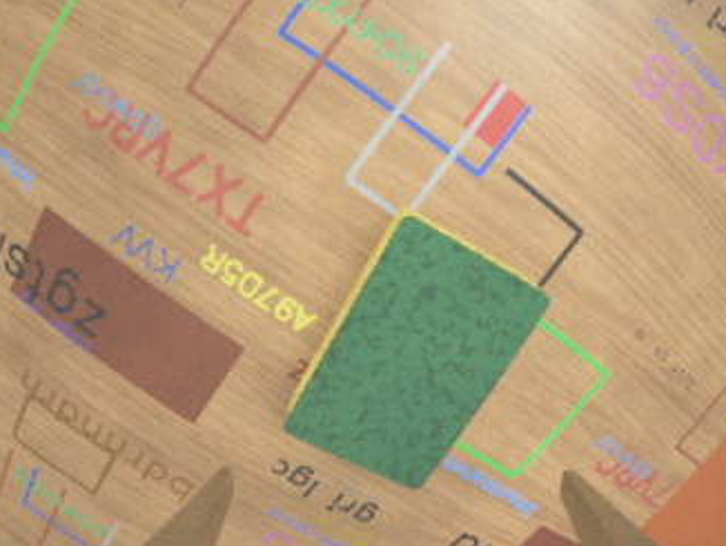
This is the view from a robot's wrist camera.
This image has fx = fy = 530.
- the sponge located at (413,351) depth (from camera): 20.1 cm
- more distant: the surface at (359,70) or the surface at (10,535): the surface at (10,535)
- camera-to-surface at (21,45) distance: 19.4 cm
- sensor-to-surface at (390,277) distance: 19.3 cm
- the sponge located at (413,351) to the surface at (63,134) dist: 17.8 cm
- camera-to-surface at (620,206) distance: 21.4 cm
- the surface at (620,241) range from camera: 21.8 cm
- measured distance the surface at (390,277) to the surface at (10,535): 31.0 cm
